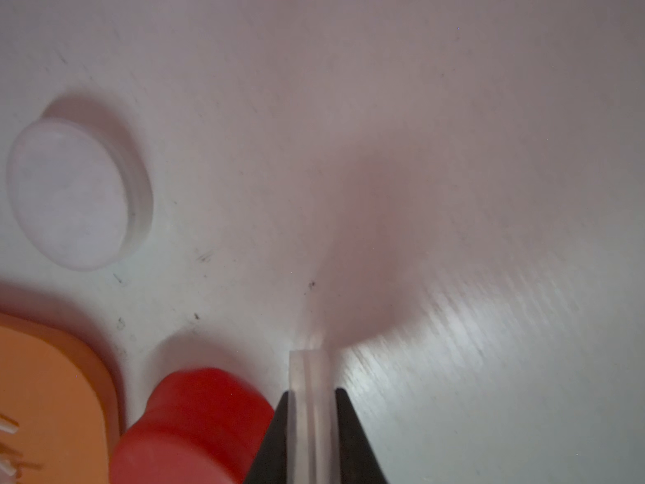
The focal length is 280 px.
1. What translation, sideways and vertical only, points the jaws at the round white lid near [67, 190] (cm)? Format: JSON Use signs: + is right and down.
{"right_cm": -9.9, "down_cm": -5.8}
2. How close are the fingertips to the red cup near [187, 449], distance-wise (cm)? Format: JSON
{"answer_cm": 5.4}
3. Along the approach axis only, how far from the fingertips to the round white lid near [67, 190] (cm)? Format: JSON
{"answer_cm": 4.3}
